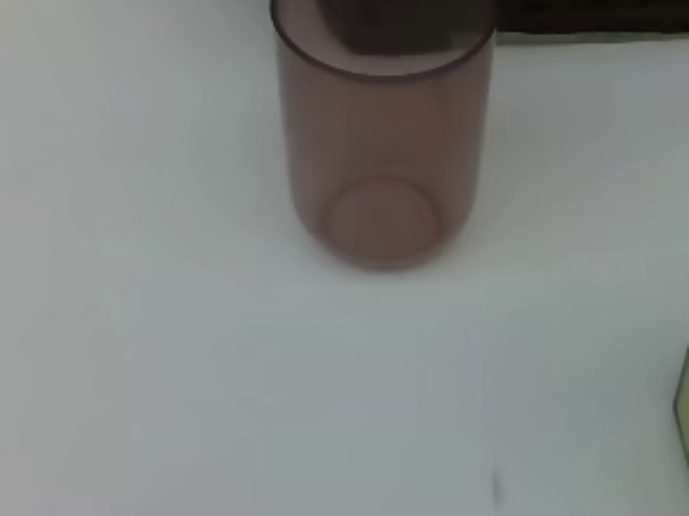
I want to know how far the cup seen at x=380, y=104 is from the camera. Answer in cm. No need to be exact. Say it as you would aloud.
=> forty centimetres
Camera-to-surface at x=240, y=37 range in cm? No need to be exact. Say it as you would aloud.
=> fifty-five centimetres
How far are the surface at x=240, y=37 and the cup seen at x=380, y=104 from each other in cm? No need to be exact. Say it as you would aloud.
=> sixteen centimetres
How far is the surface at x=341, y=466 located from the surface at x=386, y=306 in cm? No need to be exact. Say it as you would aloud.
=> six centimetres
What's the z-distance of the surface at x=421, y=58 from the camera in cm? No need to be exact. Say it as you would aloud.
=> forty-four centimetres
